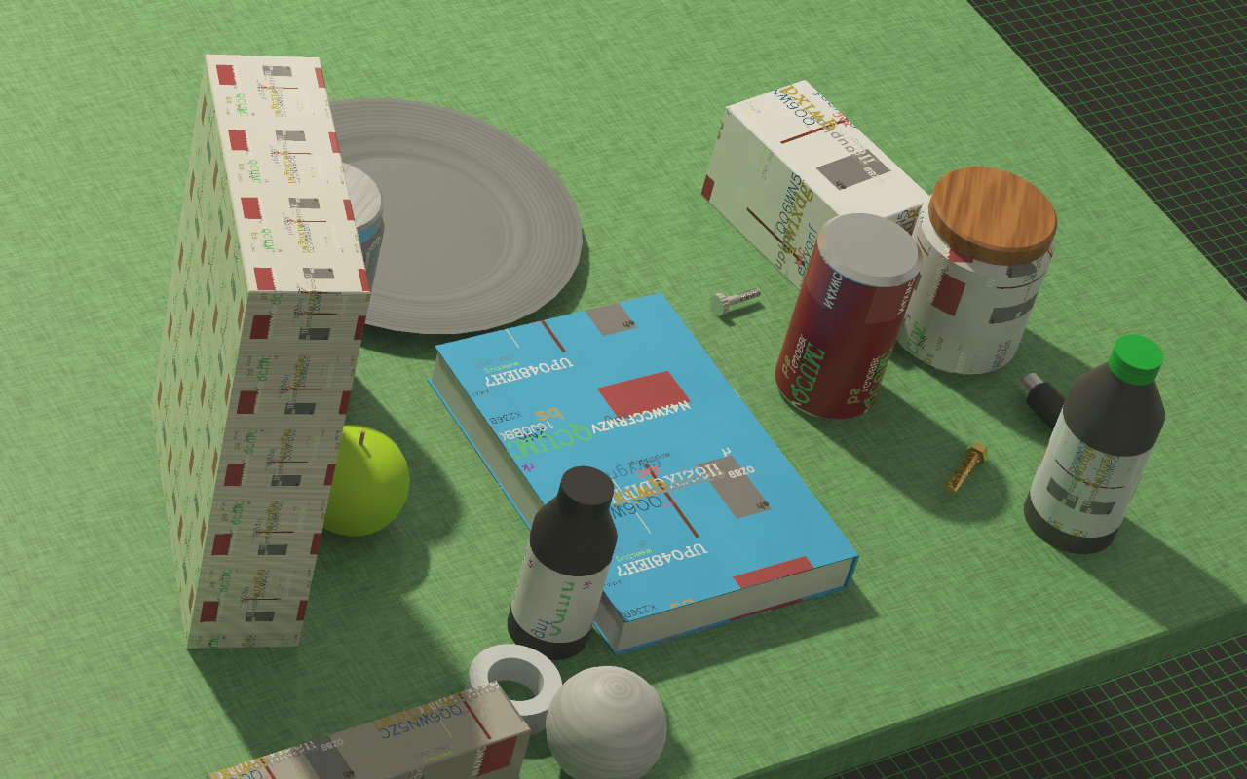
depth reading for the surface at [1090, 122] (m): 4.0
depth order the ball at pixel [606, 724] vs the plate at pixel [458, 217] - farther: plate
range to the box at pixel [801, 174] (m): 2.2
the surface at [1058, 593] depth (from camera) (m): 2.1
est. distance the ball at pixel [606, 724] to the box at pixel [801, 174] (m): 0.5
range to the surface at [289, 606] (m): 1.9
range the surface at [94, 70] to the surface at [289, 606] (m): 0.5
